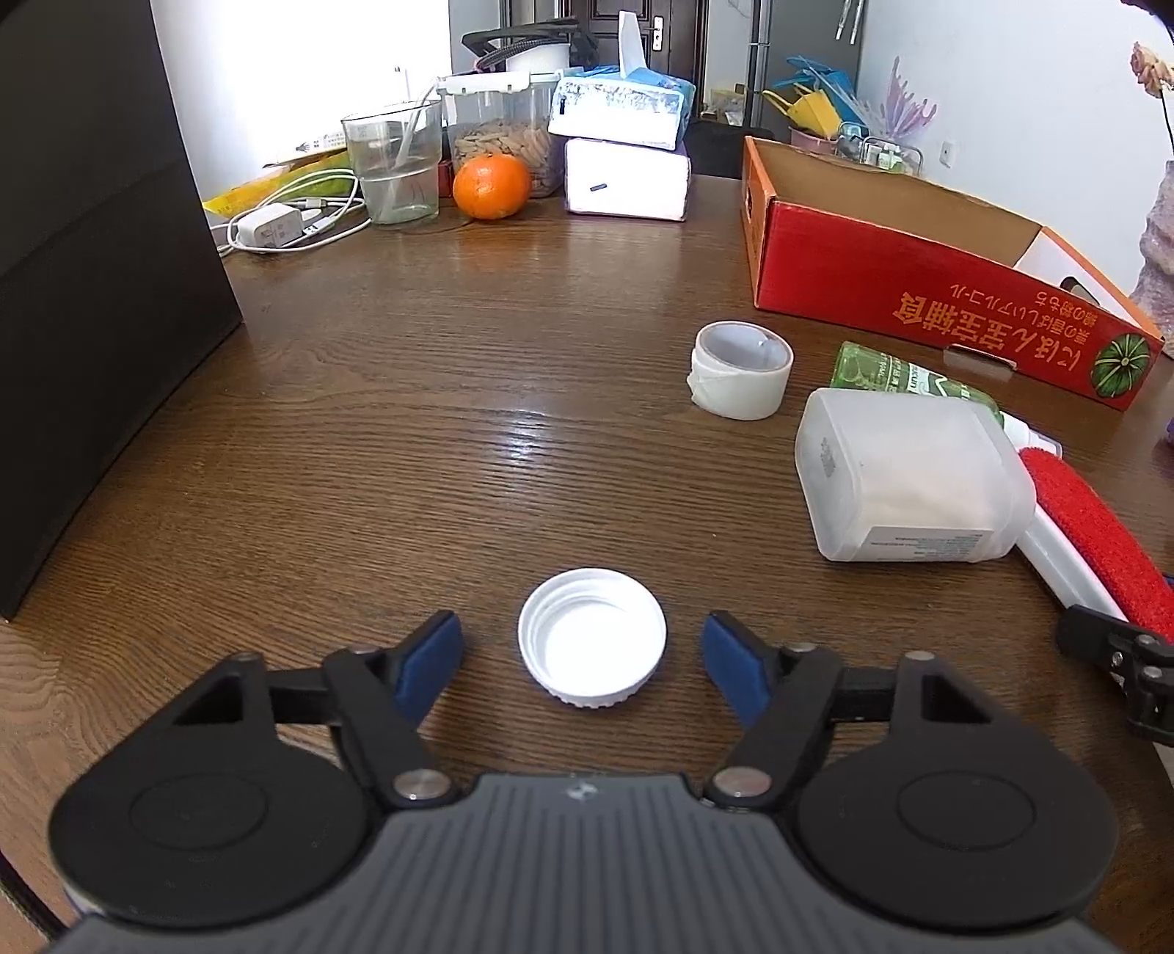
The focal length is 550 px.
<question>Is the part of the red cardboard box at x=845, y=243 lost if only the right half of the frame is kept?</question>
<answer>no</answer>
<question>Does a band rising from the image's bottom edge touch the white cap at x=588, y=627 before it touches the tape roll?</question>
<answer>yes</answer>
